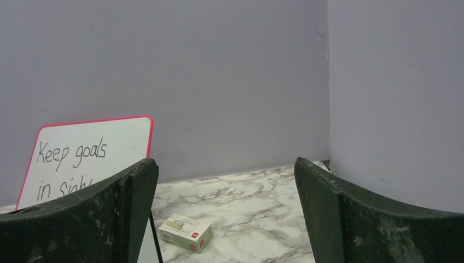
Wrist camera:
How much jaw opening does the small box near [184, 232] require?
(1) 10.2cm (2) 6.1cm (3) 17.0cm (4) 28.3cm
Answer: 2
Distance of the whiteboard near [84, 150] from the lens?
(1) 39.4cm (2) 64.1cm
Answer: 2
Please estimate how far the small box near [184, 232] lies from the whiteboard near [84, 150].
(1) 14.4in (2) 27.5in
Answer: 1
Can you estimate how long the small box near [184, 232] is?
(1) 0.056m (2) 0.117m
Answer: 2
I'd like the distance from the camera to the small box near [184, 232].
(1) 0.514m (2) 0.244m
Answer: 1
